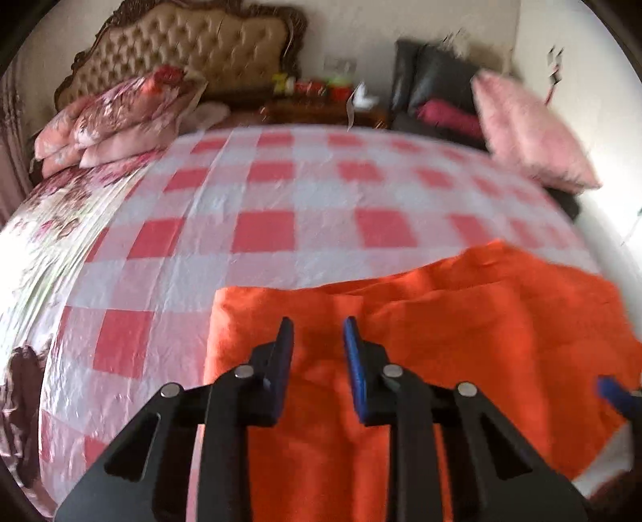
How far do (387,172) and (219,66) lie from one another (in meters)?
1.328

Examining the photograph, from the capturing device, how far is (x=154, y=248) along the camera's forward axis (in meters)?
0.200

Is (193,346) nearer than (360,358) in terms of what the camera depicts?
No

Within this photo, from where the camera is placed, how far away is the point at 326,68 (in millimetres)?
1065

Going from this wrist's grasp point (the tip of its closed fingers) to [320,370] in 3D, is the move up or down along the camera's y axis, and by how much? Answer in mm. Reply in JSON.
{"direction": "down", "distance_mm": 24}

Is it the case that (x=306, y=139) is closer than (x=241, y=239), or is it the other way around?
(x=241, y=239)

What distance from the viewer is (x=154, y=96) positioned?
63.9 cm

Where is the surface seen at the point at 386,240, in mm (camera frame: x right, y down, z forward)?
(62, -22, 223)

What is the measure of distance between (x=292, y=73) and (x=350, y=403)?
1459mm

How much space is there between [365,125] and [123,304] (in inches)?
42.72

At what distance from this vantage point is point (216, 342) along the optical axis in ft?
0.425

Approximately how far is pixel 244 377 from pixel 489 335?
16.7cm

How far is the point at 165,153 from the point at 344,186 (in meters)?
0.322

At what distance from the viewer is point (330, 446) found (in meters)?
0.103

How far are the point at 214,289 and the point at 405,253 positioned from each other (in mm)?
164

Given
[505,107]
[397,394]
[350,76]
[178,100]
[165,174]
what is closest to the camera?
[397,394]

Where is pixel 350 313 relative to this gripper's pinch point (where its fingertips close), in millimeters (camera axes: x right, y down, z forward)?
(19, -5, 15)

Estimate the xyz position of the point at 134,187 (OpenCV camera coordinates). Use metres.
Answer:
(-0.268, -0.110, 0.271)

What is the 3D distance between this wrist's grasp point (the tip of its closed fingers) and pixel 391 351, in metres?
0.046

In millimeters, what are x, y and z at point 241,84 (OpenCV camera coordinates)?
(-427, -980, 1046)

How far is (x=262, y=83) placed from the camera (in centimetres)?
105.0

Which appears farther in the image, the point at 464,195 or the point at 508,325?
the point at 464,195

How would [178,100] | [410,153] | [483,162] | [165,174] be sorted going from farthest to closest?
1. [178,100]
2. [483,162]
3. [410,153]
4. [165,174]

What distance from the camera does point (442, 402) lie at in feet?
0.214

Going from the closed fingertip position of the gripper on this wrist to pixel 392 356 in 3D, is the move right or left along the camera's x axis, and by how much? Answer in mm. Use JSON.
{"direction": "right", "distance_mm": 43}

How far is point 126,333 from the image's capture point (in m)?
0.143

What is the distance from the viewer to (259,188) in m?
0.266
